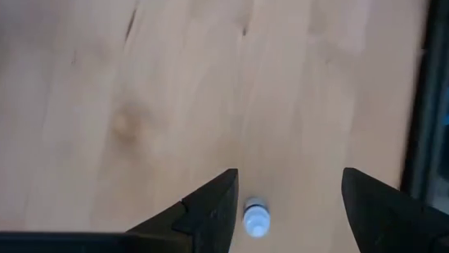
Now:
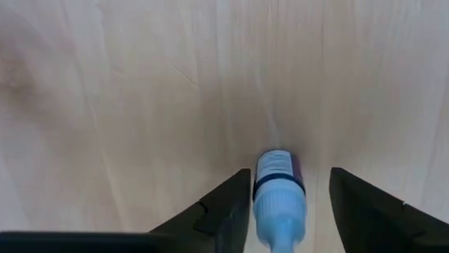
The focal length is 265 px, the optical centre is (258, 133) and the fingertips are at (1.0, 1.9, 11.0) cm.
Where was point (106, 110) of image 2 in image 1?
[172, 161]
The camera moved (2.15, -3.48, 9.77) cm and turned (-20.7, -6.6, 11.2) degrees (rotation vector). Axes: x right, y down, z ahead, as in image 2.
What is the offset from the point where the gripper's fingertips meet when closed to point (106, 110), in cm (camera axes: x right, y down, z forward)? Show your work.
In image 1: (172, 161)
Lens distortion: small
Corrected for the turn = (172, 161) rotated by (20.7, 6.6, -11.2) degrees = (201, 78)
Shift in x = 201 - 106 = 95 px
Pixels from centre = 201 - 258 = -57 px
Depth = (focal length × move right - pixels from centre × move ahead) / shift = (265 × 2.15 - (-57) × 9.77) / 95 = (569.75 - (-556.89)) / 95 = 1126.64 / 95 = 11.9 cm
Right of the camera = (x - centre x) × depth / focal length = (106 - 258) × 11.9 / 265 = -6.8 cm
Down from the camera = (y - centre y) × depth / focal length = (110 - 133) × 11.9 / 265 = -1.0 cm
From the fingertips = (right, down, depth) - fingertips = (-6.8, -1.0, 11.9) - (1.0, 1.9, 11.0) = (-7.8, -2.9, 0.9) cm
If I closed now, would that point be between the fingertips? no
